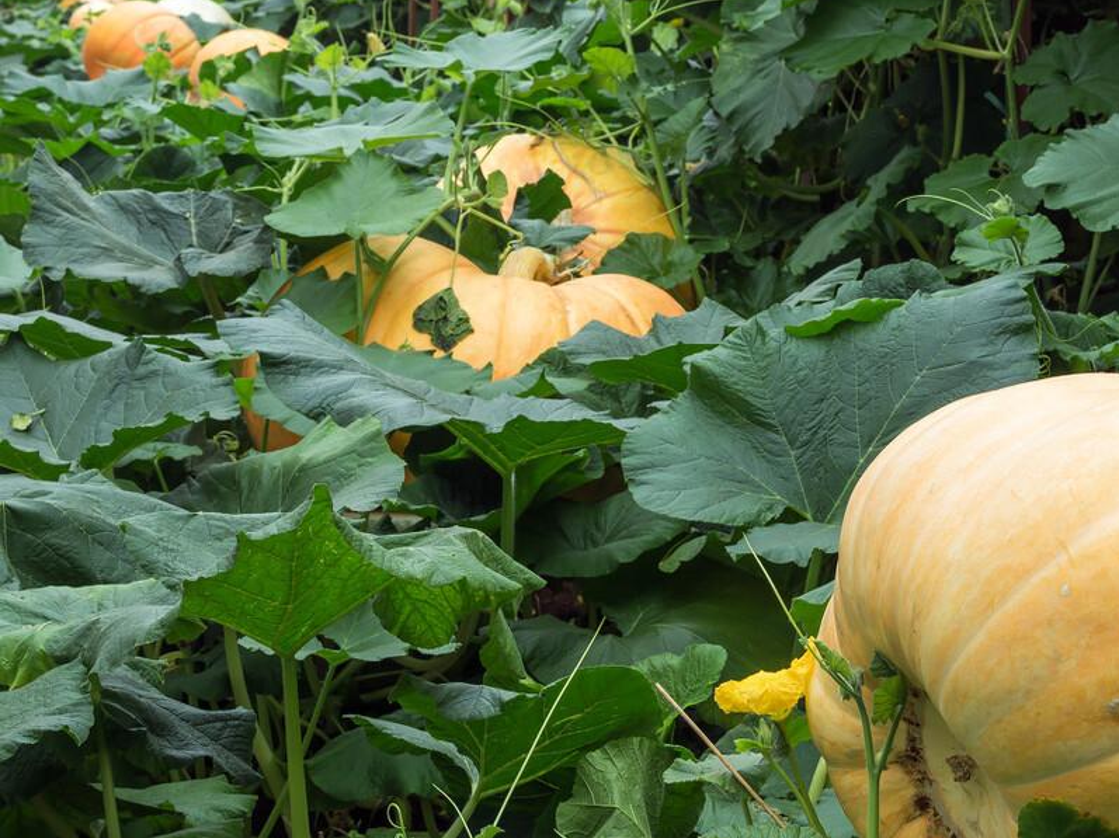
Query: How long do you think the small orange pumpkin at pixel [489, 308] is in feet?
Result: 1.7 ft
Query: how big is the large broad leaf at pixel [819, 404] lengthwise
Answer in feet.
Result: 1.3 ft
Query: I'd like to know which is nearer the camera: the small orange pumpkin at pixel [489, 308] or the large broad leaf at pixel [819, 404].
Result: The large broad leaf
Query: I'm wondering how far the large broad leaf at pixel [819, 404] is from the yellow pumpkin flower at pixel [768, 689]. Answer in feet.
Result: 1.4 ft
Query: Say how far the green stalk at pixel [871, 828] is from the small orange pumpkin at pixel [489, 308]. Answer in feet.
Result: 4.8 ft
Query: depth of the green stalk at pixel [871, 828]
Answer in feet.
Result: 6.0 ft
